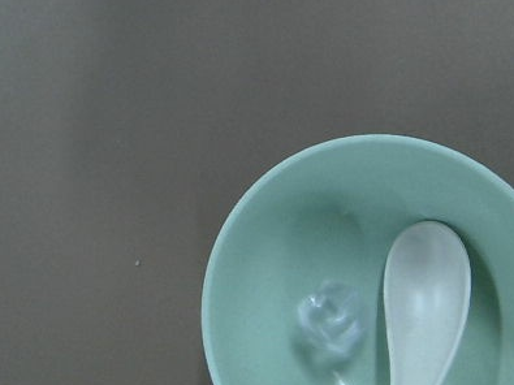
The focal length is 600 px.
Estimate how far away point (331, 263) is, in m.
0.272
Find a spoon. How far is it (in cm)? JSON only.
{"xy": [423, 310], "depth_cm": 24.9}
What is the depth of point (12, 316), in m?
0.325
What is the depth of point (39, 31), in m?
0.357
